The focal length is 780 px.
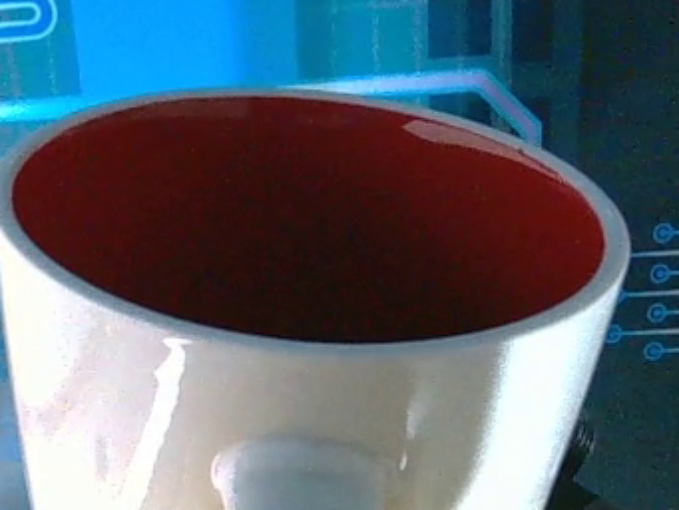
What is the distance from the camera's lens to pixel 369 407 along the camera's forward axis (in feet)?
0.255

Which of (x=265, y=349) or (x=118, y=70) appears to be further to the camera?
(x=118, y=70)

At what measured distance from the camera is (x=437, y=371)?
7.8 cm

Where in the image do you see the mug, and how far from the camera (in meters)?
[297, 355], 0.074 meters

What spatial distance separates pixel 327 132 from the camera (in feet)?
0.467

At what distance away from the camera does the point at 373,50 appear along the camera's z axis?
26.96 inches

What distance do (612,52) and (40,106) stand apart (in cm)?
49.0

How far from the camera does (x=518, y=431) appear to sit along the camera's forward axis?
8.9 cm

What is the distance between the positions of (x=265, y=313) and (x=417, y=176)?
0.042 meters

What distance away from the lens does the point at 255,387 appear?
0.075 meters

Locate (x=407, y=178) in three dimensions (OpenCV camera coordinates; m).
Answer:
(0.012, -0.013, 0.142)

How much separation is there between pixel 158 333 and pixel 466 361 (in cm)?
3.1

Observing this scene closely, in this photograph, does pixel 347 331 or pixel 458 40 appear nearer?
pixel 347 331

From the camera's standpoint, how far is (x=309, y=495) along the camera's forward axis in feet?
0.239

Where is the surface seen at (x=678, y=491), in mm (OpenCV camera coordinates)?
(329, 231, 762)

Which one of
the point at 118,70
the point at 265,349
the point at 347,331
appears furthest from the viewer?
the point at 118,70

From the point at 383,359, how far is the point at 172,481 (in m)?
0.029

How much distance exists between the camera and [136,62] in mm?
678
